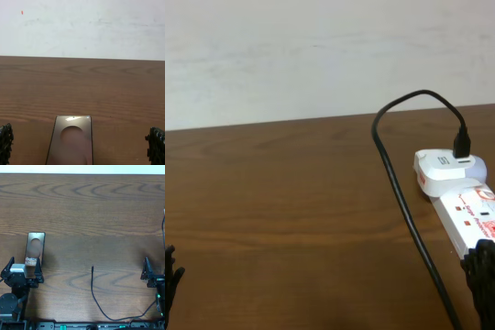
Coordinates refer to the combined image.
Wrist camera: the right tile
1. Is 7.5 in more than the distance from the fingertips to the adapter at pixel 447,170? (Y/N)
N
